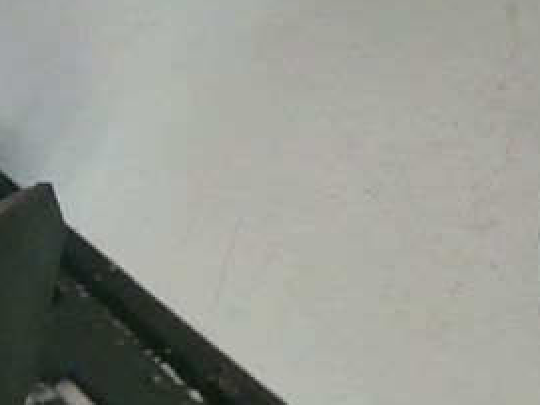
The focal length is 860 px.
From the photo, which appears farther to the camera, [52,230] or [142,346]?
[142,346]

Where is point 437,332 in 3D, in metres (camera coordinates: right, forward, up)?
(0.090, 0.468, -0.068)

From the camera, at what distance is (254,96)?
0.58 meters

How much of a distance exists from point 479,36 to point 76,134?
31.0cm

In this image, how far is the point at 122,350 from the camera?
561mm

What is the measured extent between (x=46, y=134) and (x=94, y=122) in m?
0.05

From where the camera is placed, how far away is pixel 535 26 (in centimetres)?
49.9

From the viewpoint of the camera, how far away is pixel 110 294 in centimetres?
58.5

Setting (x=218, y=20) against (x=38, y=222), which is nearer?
(x=38, y=222)

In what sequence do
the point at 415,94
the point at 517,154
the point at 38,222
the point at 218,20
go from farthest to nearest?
1. the point at 218,20
2. the point at 415,94
3. the point at 517,154
4. the point at 38,222

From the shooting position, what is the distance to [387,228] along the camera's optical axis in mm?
503

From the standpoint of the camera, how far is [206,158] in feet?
1.92

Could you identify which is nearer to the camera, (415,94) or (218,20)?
(415,94)

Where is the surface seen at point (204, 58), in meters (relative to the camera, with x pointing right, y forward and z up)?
(-0.047, 0.619, 0.105)

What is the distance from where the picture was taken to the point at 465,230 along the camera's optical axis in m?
0.48

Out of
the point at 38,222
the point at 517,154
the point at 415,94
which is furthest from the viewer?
the point at 415,94

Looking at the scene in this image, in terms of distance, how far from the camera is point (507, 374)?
0.44 m

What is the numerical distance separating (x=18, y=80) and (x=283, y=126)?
26.5 centimetres

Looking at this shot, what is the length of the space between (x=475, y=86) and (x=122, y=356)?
27.6 centimetres

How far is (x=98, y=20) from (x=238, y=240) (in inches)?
9.77

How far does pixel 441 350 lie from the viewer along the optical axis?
46.3cm

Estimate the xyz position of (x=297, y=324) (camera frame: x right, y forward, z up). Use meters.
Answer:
(0.017, 0.510, -0.069)

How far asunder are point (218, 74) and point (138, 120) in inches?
2.75
